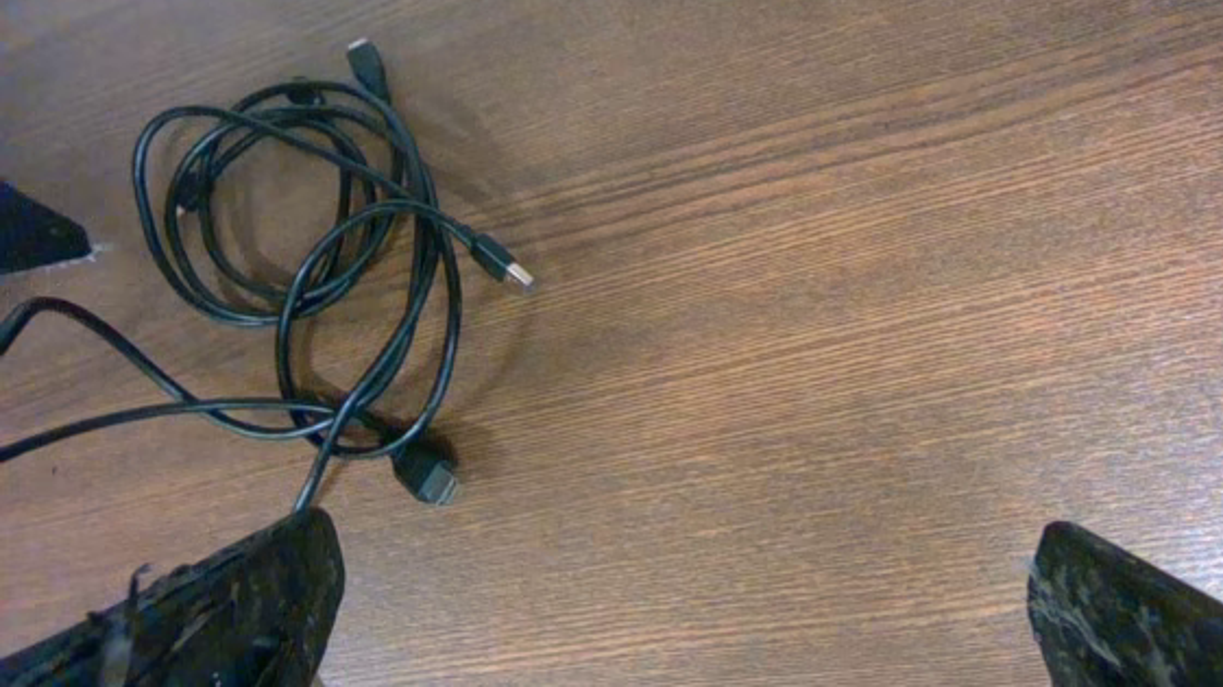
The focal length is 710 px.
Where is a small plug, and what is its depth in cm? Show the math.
Pixel: (491, 254)
Edge pixels: (474, 238), (528, 292)
Size in pixels = √((528 − 474)² + (292 − 238)²) = 76 px
Actual size ≈ 3.5 cm
Distance = focal length × actual size / size in pixels = 710 × 3.5 / 76 = 32.7 cm
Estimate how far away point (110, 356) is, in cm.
39.6
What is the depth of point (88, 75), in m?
0.466
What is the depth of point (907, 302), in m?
0.284
